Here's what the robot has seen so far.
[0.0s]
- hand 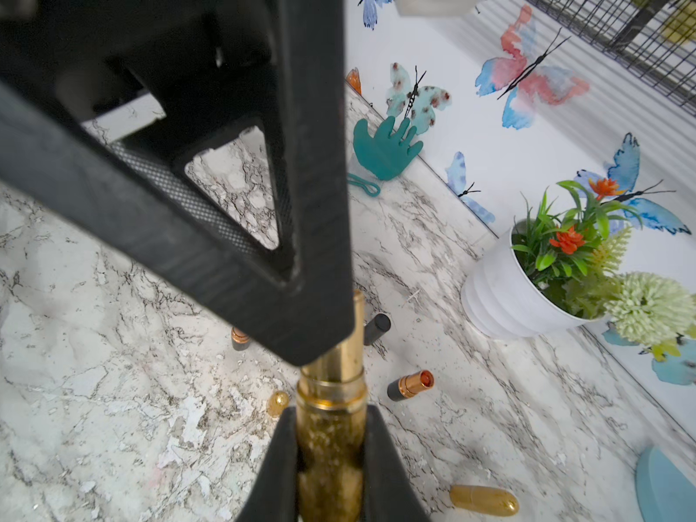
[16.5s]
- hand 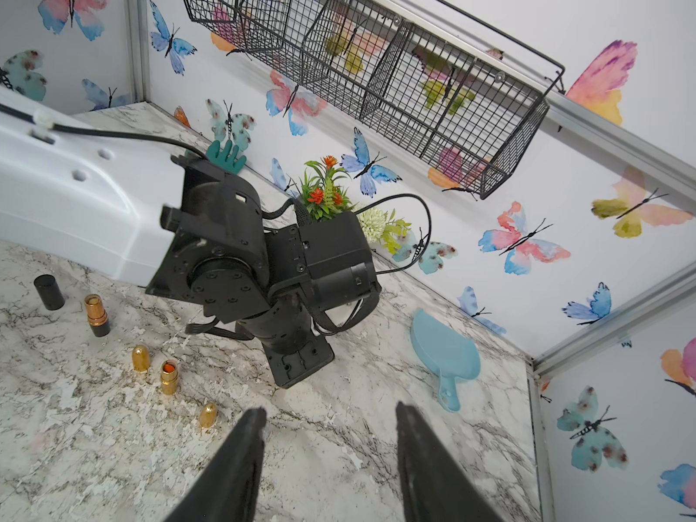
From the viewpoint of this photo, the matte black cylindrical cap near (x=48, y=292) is 32.6 centimetres away.
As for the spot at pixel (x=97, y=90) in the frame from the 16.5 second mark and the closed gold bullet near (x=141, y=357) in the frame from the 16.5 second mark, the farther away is the spot at pixel (x=97, y=90) in the frame from the 16.5 second mark.
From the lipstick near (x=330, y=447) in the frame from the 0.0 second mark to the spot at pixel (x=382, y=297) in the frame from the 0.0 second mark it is 32.3 centimetres.
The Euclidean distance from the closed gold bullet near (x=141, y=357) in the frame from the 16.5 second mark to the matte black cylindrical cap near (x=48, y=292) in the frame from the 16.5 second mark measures 13.6 centimetres.
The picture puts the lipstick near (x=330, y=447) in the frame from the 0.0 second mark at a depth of 7.3 centimetres.
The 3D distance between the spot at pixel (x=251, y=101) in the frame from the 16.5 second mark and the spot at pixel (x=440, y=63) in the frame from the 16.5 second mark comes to 41.4 centimetres.
